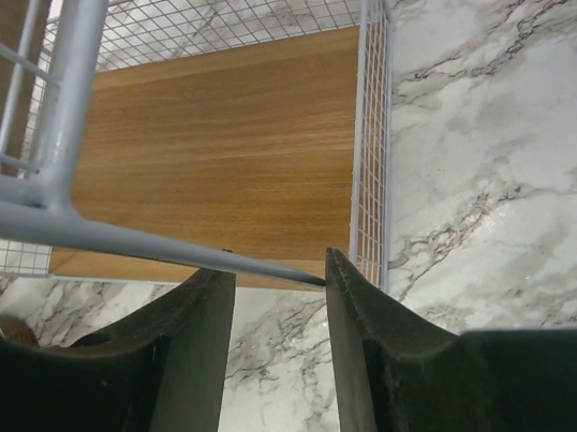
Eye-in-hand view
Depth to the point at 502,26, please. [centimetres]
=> 27.2 centimetres
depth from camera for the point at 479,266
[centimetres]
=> 25.3 centimetres
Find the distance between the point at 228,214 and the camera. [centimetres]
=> 31.6 centimetres
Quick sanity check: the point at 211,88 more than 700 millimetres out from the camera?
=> no
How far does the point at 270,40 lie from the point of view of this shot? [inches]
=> 13.5 inches
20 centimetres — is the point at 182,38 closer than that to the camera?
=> no
